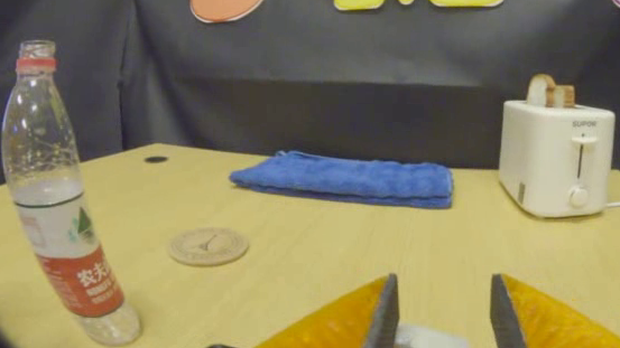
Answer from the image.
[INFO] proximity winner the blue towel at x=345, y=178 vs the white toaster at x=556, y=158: white toaster
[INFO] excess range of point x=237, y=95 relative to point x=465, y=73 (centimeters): 24.6
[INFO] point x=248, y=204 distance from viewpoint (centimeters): 55.0
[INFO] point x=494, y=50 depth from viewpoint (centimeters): 59.6
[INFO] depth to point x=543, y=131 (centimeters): 41.1
